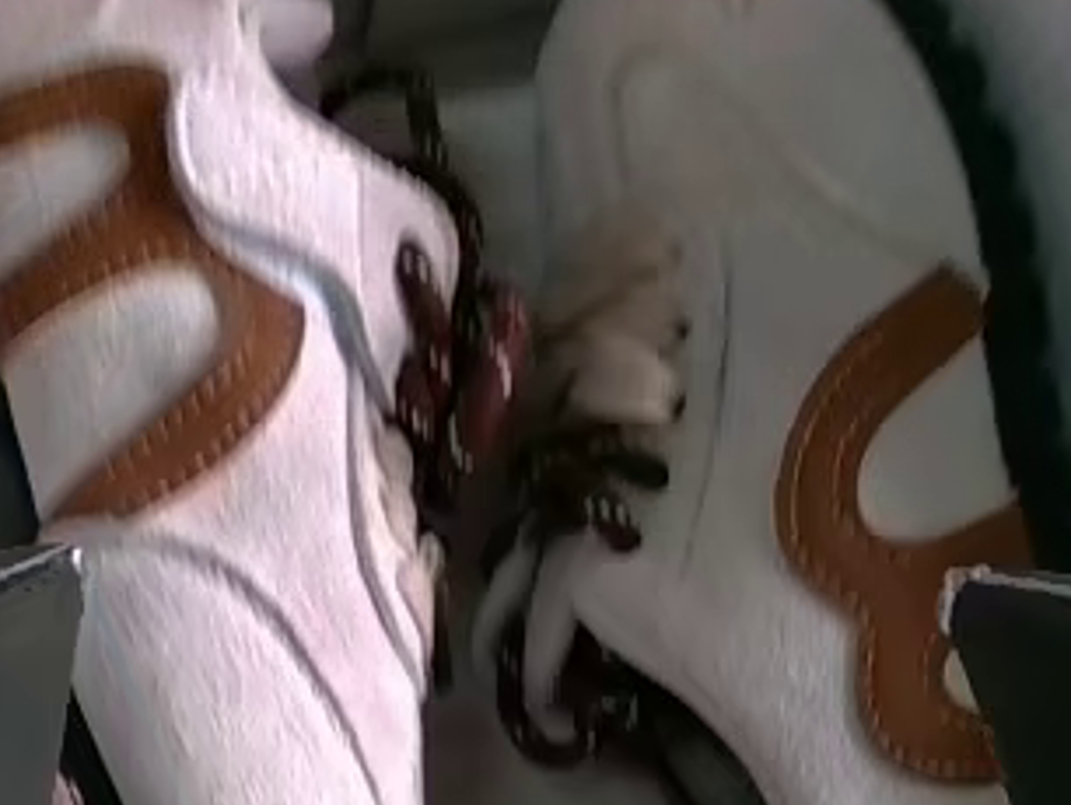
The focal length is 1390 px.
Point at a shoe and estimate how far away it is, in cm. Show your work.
Position in the image: (764, 474)
Edge pixels: (521, 476), (1000, 450)
Apparent size = sqrt((1000 - 521)^2 + (476 - 450)^2) = 480 px
Actual size: about 5.8 cm
Depth = focal length * actual size / apparent size = 1390 * 5.8 / 480 = 16.8 cm
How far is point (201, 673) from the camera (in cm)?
14.2
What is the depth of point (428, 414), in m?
0.175
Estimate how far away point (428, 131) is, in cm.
20.7
